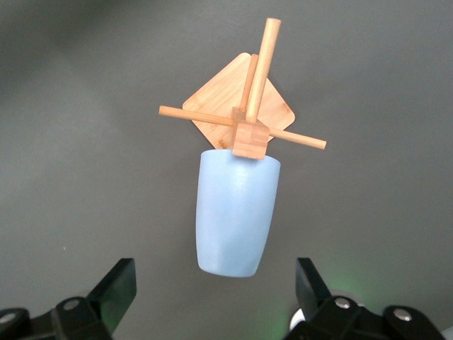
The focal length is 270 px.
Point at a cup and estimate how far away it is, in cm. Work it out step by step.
Pixel: (236, 185)
Edge pixels: (196, 208), (271, 218)
Span in pixels = sqrt((271 - 196)^2 + (218 - 208)^2) = 76 px
Real span: about 6.9 cm
Depth = focal length * real span / span in pixels = 270 * 6.9 / 76 = 24.5 cm
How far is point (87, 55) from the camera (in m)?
0.508
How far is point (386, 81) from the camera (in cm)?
52.4
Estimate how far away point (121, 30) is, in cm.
49.8
